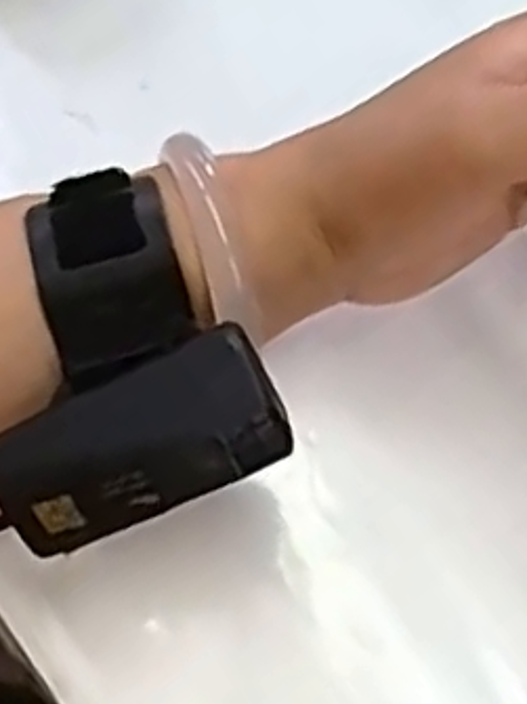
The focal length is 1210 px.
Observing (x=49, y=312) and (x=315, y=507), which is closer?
(x=49, y=312)

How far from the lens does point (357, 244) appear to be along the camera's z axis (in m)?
0.303

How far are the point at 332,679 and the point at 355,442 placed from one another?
0.207 feet

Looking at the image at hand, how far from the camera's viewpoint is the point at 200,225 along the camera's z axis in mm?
311

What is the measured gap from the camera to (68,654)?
0.326 meters

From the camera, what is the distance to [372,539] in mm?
346

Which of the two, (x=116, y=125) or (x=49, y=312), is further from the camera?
(x=116, y=125)

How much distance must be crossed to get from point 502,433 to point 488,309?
3.7cm

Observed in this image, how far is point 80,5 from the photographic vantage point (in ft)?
1.346

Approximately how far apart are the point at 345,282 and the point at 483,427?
7.1cm

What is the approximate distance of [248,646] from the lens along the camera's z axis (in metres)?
0.334

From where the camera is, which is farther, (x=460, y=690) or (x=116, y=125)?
(x=116, y=125)

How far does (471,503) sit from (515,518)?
0.042ft

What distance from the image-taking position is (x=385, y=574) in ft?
1.124

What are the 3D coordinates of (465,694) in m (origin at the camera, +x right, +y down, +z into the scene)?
(0.053, 0.088, 0.331)

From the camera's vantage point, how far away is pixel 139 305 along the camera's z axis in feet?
1.005

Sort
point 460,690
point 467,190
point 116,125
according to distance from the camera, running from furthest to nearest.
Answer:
point 116,125, point 460,690, point 467,190

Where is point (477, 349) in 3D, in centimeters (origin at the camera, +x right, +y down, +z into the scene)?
(6.4, -0.1, 36.3)

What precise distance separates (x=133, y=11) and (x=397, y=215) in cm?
16.2

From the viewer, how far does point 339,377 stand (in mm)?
355

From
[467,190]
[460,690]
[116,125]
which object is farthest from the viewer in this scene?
[116,125]

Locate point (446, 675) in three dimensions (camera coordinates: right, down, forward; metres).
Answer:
(0.048, 0.084, 0.333)
